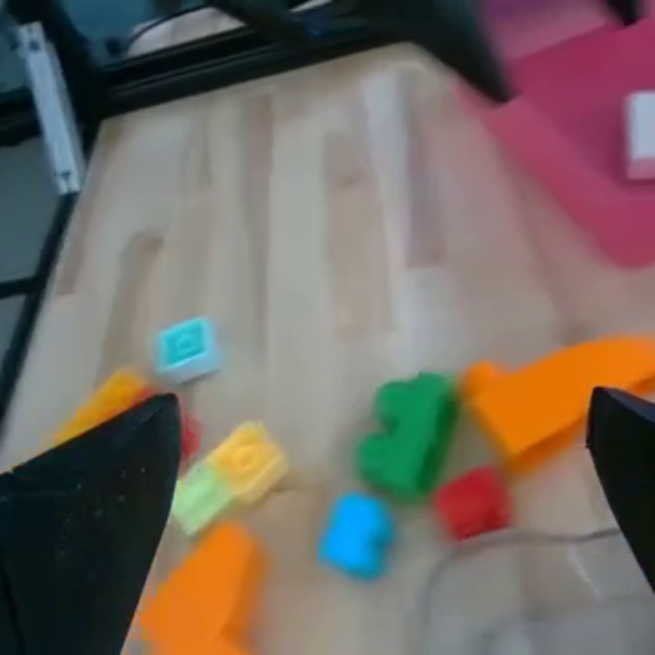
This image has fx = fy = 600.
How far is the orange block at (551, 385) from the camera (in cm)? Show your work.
Actual span ≈ 9.1 cm
Endpoints: (482, 428), (633, 336)
Apparent span = √((633 − 482)² + (428 − 336)²) = 177 px
Distance from the camera = focal length × actual span / apparent span = 600 × 9.1 / 177 = 30.8 cm
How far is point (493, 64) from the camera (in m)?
0.226
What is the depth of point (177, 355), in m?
0.381
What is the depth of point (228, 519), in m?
0.296
